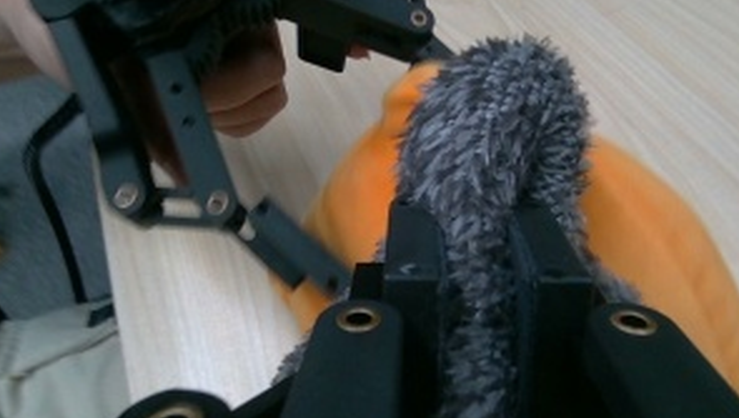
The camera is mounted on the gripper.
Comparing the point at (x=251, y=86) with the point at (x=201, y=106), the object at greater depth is the point at (x=251, y=86).
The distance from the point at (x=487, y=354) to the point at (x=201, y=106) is 10 centimetres.
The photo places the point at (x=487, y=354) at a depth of 8 centimetres.
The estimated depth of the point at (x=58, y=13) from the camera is 14 centimetres.
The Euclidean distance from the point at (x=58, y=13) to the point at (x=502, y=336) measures 14 centimetres.
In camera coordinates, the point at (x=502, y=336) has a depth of 8 centimetres.
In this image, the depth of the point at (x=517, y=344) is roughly 8 centimetres.
